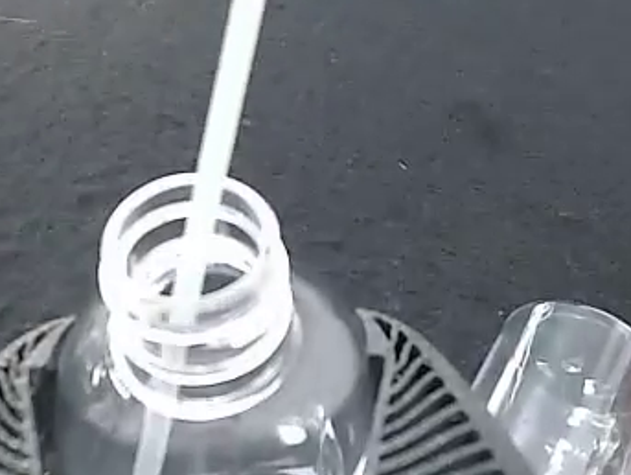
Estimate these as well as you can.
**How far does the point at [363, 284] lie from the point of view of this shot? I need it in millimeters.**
263

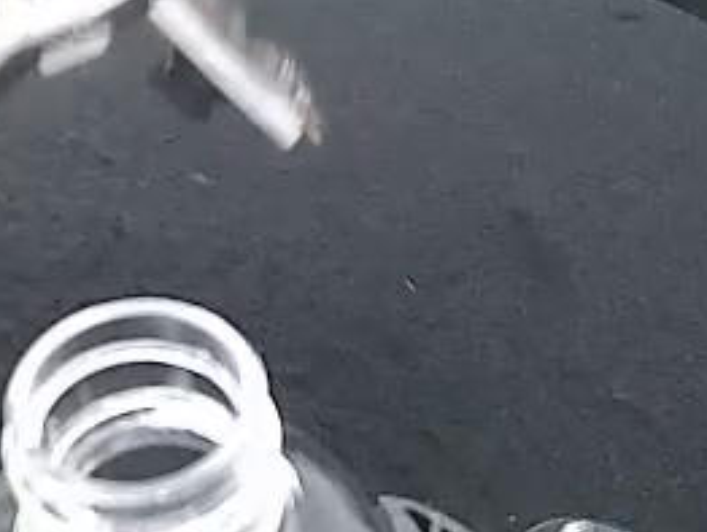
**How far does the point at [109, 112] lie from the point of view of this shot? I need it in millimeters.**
322

